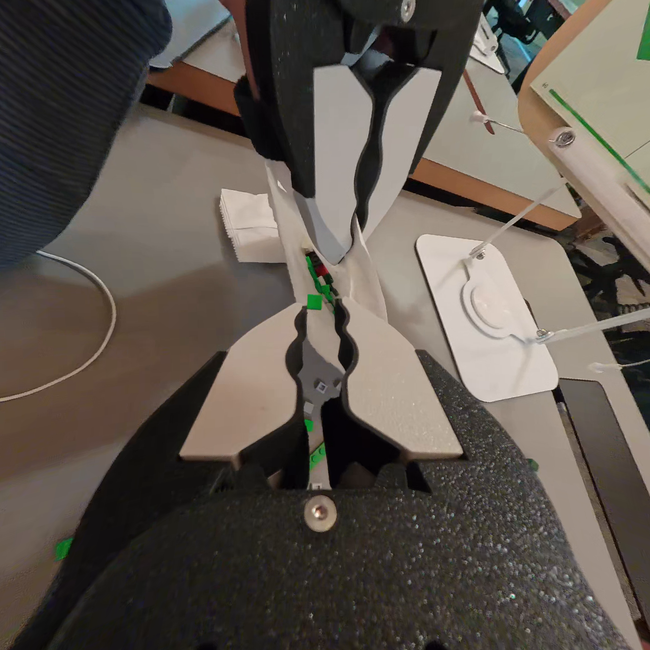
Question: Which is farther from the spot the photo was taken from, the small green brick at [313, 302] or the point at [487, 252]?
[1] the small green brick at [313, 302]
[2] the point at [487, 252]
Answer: [2]

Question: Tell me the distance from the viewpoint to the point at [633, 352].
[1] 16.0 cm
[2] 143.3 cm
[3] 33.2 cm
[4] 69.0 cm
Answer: [2]

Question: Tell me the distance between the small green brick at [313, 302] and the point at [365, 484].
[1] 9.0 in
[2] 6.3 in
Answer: [2]

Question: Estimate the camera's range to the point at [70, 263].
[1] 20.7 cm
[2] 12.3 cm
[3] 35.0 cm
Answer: [1]

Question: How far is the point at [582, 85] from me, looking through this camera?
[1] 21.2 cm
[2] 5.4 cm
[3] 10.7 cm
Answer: [1]

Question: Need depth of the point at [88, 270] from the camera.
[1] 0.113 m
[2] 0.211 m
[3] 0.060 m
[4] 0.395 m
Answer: [2]

